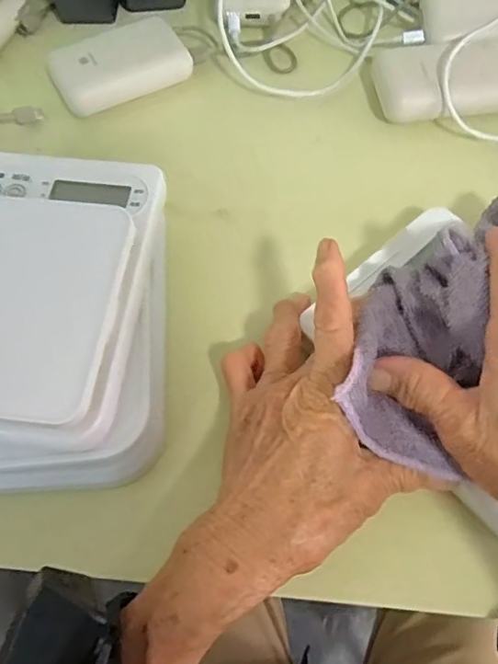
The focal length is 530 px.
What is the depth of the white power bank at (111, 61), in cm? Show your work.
Endpoints: (55, 88), (182, 42)
True size ≈ 10.6 cm
Size in pixels = √((182 - 55)² + (88 - 42)²) = 135 px
Depth = focal length · true size / size in pixels = 530 · 10.6 / 135 = 41.6 cm
